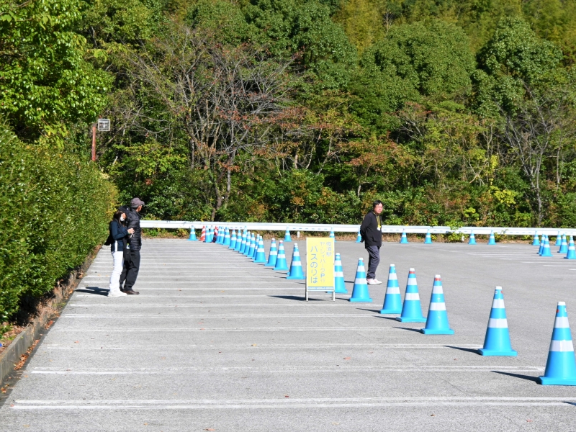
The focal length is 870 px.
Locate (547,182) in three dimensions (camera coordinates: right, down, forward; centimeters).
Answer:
(1604, -207, 5372)

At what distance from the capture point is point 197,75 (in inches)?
1981

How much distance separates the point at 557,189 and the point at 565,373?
1841 inches

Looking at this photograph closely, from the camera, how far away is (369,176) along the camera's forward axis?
178 ft

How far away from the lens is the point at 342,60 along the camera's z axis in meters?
59.2

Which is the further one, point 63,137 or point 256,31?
point 256,31

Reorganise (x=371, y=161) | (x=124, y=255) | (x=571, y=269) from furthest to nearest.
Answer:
(x=371, y=161) > (x=571, y=269) > (x=124, y=255)

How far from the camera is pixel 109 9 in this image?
51.8 metres

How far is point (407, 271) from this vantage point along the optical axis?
78.3 feet

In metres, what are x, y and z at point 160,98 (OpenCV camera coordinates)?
(-7.42, -6.84, 50.33)

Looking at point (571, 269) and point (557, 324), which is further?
point (571, 269)

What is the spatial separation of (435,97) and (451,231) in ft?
51.2

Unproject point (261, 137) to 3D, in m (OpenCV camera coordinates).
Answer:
(-1.57, -4.70, 51.68)

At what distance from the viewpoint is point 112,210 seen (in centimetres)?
4002

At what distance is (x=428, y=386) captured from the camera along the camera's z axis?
28.2 ft

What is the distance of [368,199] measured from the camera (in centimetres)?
5203

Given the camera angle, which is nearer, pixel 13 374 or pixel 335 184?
pixel 13 374

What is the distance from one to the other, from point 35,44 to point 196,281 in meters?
6.74

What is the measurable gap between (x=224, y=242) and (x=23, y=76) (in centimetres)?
1920

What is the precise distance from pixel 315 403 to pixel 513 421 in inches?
68.5

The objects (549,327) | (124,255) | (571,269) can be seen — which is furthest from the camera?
(571,269)

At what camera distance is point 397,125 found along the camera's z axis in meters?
56.1

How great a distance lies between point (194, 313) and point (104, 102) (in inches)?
455
